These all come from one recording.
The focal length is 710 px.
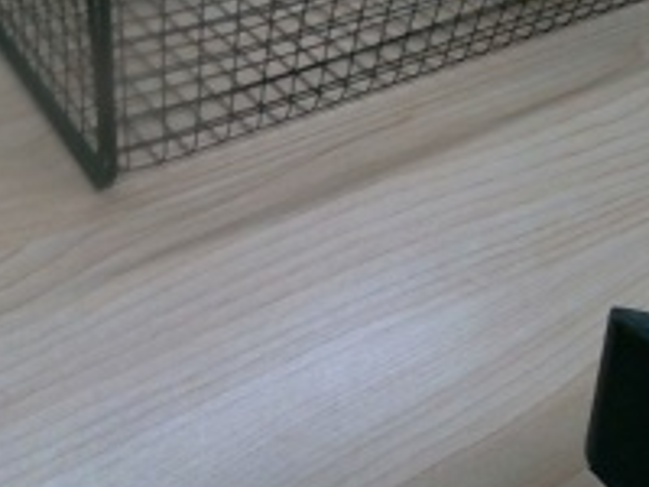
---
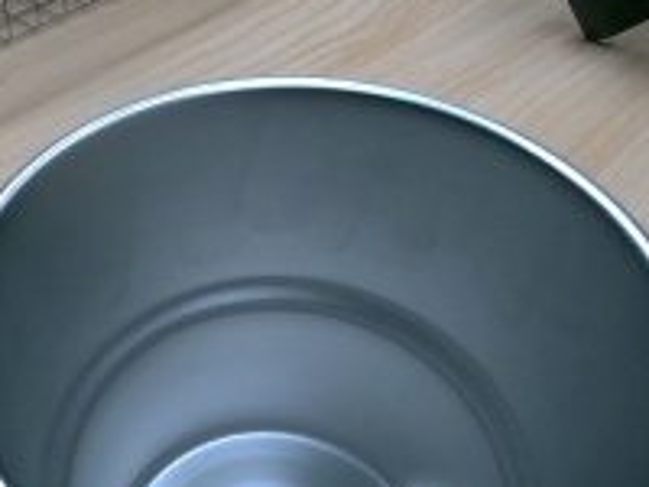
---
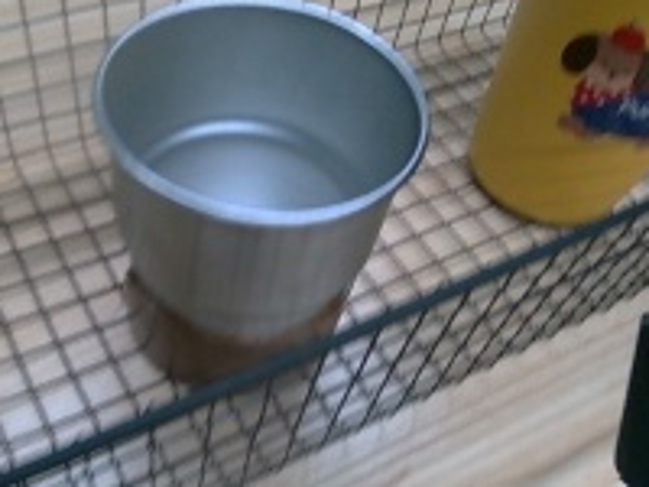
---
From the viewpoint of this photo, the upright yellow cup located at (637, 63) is 8.5 in away.
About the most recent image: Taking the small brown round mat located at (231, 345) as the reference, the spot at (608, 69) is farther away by 1.5 in.
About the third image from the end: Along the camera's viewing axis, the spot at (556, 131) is 11.6 in out.
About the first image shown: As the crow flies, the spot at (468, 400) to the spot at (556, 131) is 5.4 in.
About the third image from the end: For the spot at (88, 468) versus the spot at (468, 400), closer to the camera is the spot at (88, 468).
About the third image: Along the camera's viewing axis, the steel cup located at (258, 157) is 8.6 in out.
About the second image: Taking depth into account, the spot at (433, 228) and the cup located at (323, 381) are 1.4 in apart.
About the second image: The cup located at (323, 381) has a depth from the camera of 4.6 in.
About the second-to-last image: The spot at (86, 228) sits 3.3 in from the camera.
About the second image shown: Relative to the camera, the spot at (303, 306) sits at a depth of 4.2 in.
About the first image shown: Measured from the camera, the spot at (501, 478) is 7.3 in away.
